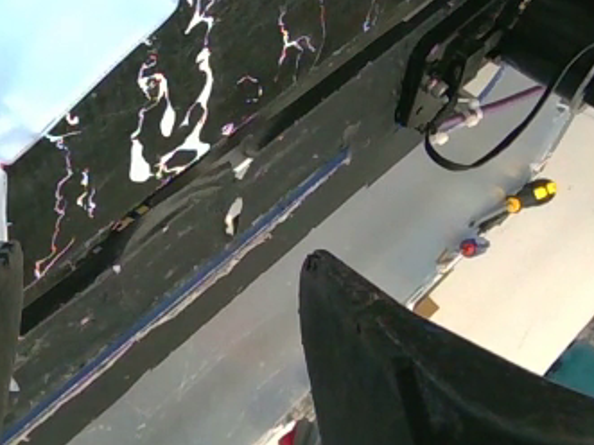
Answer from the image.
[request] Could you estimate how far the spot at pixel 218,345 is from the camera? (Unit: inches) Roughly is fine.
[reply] 19 inches
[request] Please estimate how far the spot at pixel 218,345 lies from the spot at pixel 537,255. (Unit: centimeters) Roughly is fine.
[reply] 241 centimeters
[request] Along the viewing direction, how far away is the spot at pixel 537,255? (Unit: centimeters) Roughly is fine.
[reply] 275 centimeters
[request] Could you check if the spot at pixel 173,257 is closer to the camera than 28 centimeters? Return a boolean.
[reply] false
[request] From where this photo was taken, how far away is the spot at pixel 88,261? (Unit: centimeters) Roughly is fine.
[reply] 30 centimeters
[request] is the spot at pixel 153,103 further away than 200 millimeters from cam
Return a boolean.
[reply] true
